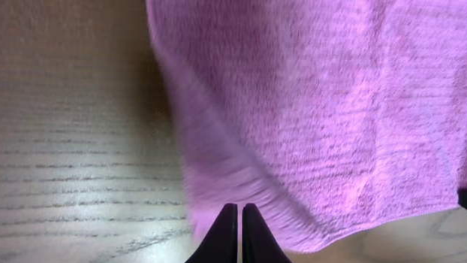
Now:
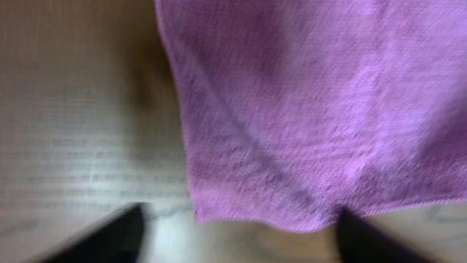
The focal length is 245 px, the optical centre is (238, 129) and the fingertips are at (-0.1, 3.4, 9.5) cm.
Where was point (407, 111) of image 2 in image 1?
[403, 129]
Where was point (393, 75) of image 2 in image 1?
[389, 92]
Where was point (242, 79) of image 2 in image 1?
[236, 96]
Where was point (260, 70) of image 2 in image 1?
[254, 87]
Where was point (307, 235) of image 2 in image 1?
[309, 256]
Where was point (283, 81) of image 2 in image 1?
[279, 97]
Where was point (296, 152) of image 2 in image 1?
[293, 171]
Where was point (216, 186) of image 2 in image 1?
[216, 207]
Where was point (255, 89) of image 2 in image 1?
[250, 105]
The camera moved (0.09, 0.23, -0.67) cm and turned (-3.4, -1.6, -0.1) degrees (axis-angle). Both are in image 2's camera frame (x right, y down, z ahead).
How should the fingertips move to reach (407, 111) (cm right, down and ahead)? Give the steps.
In image 1: (403, 129)
Lens distortion: small
Corrected for the turn = (403, 129) rotated by (3.4, 1.6, 0.1) degrees = (413, 115)
Parallax in x = 413 - 407 = 6 px, too small to triangulate
Estimated depth ~ 19.7 cm
Right of the camera ~ 13.8 cm
Down from the camera ~ -1.5 cm
Offset = (right, down, depth) - fingertips = (13.8, -1.5, 19.7) - (-0.1, 3.4, 9.5) = (13.9, -4.9, 10.2) cm
If I closed now, would that point be between the fingertips? no
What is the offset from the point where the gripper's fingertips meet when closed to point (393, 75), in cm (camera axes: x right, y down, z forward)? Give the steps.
In image 1: (389, 92)
Lens distortion: small
Corrected for the turn = (389, 92) rotated by (3.4, 1.6, 0.1) degrees = (400, 76)
Parallax in x = 400 - 393 = 7 px, too small to triangulate
Estimated depth ~ 18.5 cm
Right of the camera ~ 11.8 cm
Down from the camera ~ -4.2 cm
Offset = (right, down, depth) - fingertips = (11.8, -4.2, 18.5) - (-0.1, 3.4, 9.5) = (11.9, -7.6, 9.0) cm
If I closed now, would that point be between the fingertips? no
